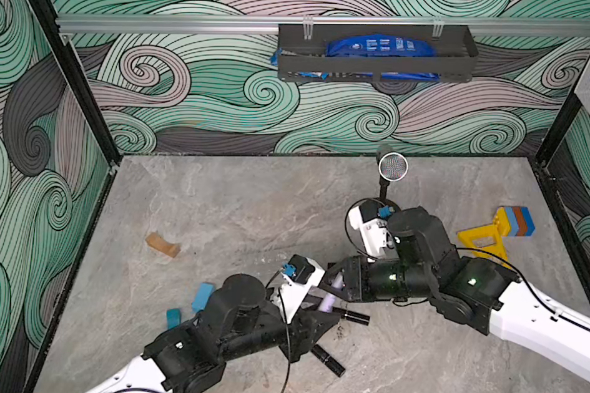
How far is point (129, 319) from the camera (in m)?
0.932
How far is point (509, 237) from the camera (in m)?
1.071
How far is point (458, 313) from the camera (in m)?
0.543
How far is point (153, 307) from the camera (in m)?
0.952
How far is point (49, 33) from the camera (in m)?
0.970
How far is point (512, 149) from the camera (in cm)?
127.5
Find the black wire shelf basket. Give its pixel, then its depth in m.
(308, 53), 0.941 m
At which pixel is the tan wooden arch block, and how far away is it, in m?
(153, 239), 1.053 m
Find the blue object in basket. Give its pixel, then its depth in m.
(359, 46), 0.945 m
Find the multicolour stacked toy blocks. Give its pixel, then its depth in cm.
(520, 221), 105.9 cm
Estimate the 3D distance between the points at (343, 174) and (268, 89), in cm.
29.5
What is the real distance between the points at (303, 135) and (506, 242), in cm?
57.2
